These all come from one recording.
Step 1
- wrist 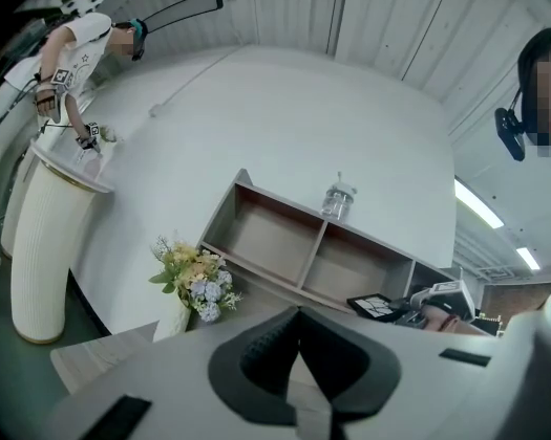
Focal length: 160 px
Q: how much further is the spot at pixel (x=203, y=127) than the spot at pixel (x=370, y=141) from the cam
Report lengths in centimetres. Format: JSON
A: {"answer_cm": 11.1}
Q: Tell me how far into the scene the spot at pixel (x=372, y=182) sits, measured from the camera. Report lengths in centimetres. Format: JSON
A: {"answer_cm": 60.0}
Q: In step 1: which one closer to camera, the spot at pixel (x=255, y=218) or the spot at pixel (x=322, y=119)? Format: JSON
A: {"answer": "spot at pixel (x=255, y=218)"}
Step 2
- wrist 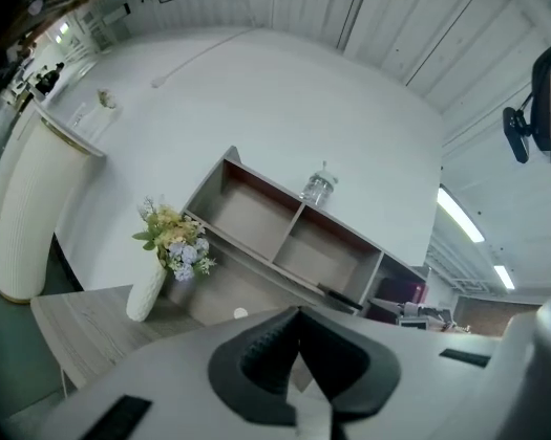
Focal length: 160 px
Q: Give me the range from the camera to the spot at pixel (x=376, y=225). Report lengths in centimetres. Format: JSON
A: {"answer_cm": 60.0}
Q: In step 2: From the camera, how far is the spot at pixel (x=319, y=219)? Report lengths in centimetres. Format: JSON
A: {"answer_cm": 52.2}
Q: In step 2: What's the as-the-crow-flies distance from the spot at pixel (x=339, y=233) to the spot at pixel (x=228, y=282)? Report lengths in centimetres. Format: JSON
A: {"answer_cm": 43.7}
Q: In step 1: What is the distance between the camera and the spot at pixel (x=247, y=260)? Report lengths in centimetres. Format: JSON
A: {"answer_cm": 54.9}
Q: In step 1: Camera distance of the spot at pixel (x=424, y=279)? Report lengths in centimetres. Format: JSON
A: {"answer_cm": 43.5}
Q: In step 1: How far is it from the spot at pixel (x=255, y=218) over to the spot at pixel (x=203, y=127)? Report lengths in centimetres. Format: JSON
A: {"answer_cm": 62.3}
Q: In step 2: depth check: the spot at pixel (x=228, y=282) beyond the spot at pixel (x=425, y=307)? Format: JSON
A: {"answer": true}
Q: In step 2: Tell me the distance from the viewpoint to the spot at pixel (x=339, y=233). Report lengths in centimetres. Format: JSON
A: {"answer_cm": 52.5}
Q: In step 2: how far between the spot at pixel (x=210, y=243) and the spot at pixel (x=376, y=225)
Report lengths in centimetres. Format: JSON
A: {"answer_cm": 67.9}
